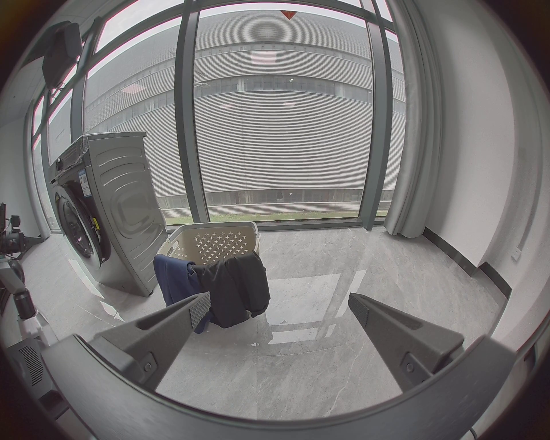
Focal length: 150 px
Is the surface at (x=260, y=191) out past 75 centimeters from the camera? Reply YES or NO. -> YES
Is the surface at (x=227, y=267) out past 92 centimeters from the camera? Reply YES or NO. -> NO
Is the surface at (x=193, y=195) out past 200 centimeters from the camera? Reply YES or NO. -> NO
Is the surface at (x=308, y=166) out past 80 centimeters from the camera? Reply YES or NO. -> YES
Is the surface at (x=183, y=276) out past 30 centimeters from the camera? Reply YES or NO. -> YES
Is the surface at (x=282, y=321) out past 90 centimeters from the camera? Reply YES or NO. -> NO
